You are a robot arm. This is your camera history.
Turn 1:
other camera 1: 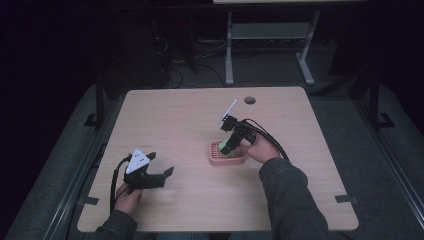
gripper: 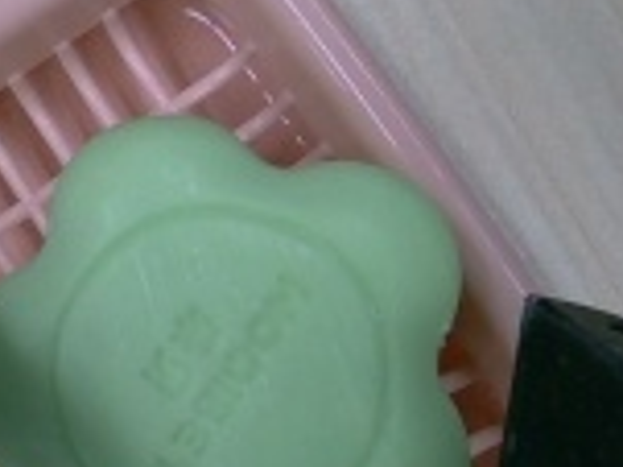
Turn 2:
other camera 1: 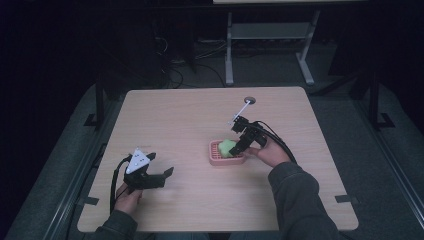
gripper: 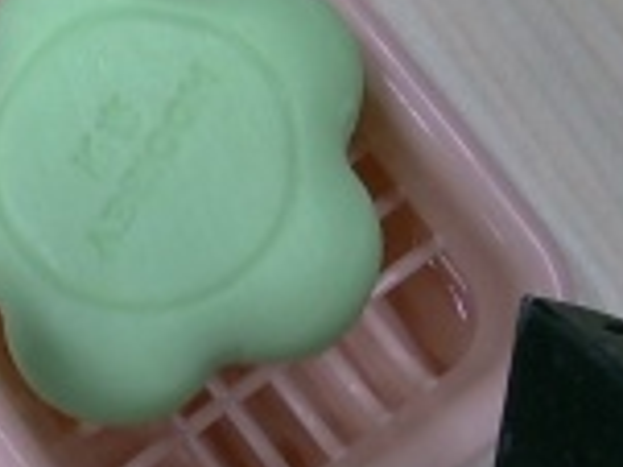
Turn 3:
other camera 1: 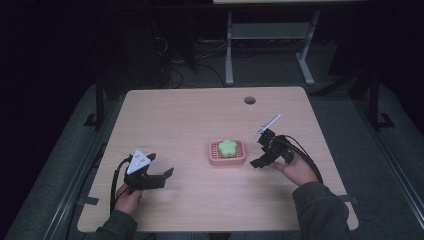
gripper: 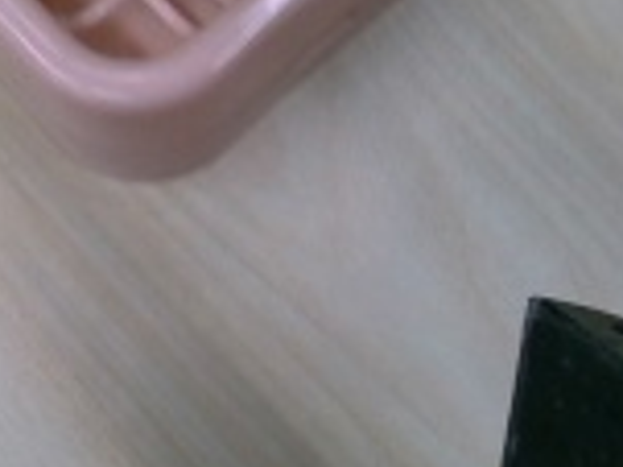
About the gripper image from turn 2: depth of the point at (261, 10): 11.7cm.
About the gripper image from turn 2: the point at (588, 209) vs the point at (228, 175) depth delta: 6.0cm.
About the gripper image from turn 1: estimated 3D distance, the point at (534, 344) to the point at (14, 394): 5.7cm.
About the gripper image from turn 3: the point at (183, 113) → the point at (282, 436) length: 5.7cm.
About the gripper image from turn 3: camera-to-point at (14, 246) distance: 15.3cm.
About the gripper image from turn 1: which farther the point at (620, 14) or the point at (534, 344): The point at (620, 14).
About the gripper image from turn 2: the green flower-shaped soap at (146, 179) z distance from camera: 11.0cm.
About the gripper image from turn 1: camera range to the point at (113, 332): 10.0cm.
